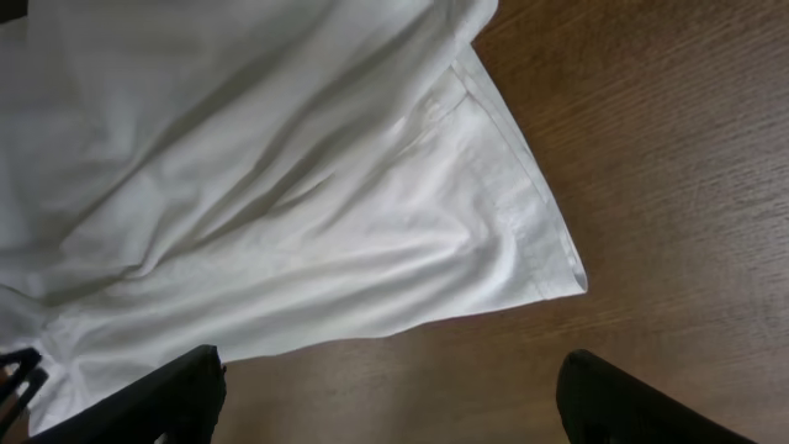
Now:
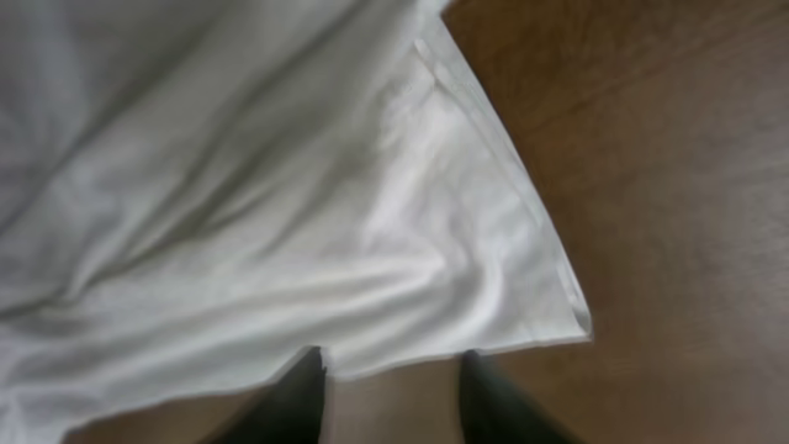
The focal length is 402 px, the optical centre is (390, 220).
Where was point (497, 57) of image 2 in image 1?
[514, 72]
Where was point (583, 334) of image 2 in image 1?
[582, 292]
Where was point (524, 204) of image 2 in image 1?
[534, 185]
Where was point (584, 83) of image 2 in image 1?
[580, 92]
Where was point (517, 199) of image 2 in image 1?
[528, 181]
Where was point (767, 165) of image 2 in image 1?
[717, 154]
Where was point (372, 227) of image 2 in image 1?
[412, 206]
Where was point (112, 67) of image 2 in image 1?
[205, 78]
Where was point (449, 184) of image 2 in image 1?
[475, 170]
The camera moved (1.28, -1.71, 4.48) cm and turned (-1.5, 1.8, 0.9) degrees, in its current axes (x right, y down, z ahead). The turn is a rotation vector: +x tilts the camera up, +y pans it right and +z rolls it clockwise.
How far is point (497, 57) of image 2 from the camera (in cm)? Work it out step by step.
Match in image 1: (514, 72)
Lens distortion: small
With the camera's turn undone = (514, 72) rotated by (1.5, -1.8, -0.9) degrees = (499, 59)
Shift in x = 499 - 497 = 2 px, too small to triangulate
Depth by eye: about 13.6 cm
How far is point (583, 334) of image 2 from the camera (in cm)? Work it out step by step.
Match in image 1: (582, 292)
Lens distortion: small
With the camera's turn undone = (582, 292) rotated by (1.5, -1.8, -0.9) degrees = (567, 277)
Shift in y = 277 - 334 = -57 px
Pixels from centre = 277 - 220 = 57 px
Depth = (focal length * move down - pixels from centre * move ahead) / shift = (402 * (-1.71) - 57 * 4.48) / (-57) = (-687.42 - 255.36) / (-57) = -942.78 / (-57) = 16.5 cm
